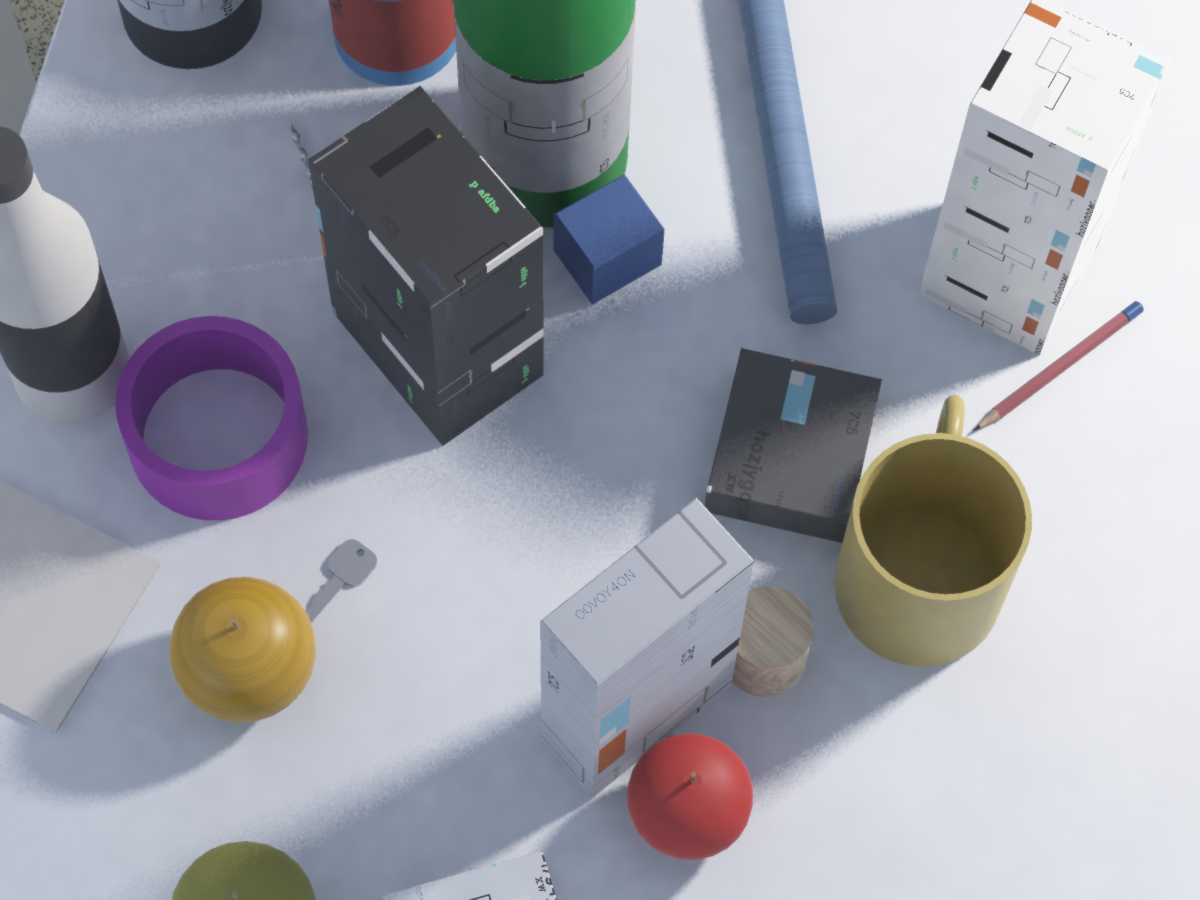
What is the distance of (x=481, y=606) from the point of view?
4.776ft

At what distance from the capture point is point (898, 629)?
140.6 centimetres

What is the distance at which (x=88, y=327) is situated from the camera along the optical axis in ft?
4.621

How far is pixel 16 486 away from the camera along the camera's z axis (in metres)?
1.477

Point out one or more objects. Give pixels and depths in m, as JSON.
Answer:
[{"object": "box", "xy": [1039, 172], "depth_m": 1.358}]

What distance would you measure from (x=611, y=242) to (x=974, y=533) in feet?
0.772

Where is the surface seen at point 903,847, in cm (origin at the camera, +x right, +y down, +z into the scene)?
(14.7, 19.2, 141.2)

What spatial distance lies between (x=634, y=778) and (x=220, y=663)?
0.203 m

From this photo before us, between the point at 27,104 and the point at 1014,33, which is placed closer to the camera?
the point at 1014,33

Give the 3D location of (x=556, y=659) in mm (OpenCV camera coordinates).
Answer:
(-19, 92, 1288)

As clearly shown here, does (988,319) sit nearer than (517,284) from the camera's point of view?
No

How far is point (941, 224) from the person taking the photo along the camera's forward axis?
1.449m

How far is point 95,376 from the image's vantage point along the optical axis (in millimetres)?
1453

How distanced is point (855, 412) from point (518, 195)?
0.208m

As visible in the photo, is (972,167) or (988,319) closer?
(972,167)

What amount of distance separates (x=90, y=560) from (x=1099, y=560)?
506mm

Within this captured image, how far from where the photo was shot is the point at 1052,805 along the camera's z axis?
142.1 cm

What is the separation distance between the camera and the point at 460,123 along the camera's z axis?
1.512 m
